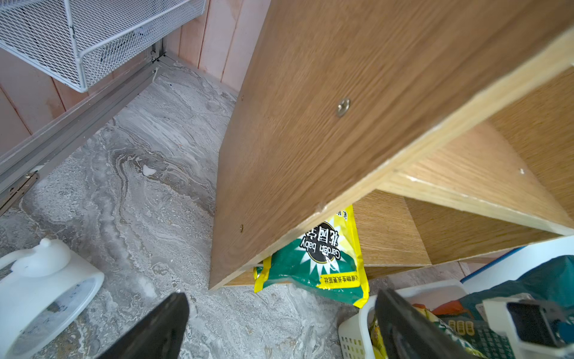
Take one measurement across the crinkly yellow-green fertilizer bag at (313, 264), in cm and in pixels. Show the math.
True size ≈ 11.3 cm
Endpoints: (255, 277), (361, 255)
Size in pixels = √((361 − 255)² + (277 − 255)²) = 108 px
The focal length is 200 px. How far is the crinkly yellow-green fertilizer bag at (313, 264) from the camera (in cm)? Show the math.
Depth = focal length × true size / size in pixels = 200 × 11.3 / 108 = 20.9 cm
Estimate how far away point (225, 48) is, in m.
0.510
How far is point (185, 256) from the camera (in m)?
0.315
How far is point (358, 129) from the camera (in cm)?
8.5
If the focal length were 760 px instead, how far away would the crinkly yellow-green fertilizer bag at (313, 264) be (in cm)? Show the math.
Depth = focal length × true size / size in pixels = 760 × 11.3 / 108 = 79.5 cm
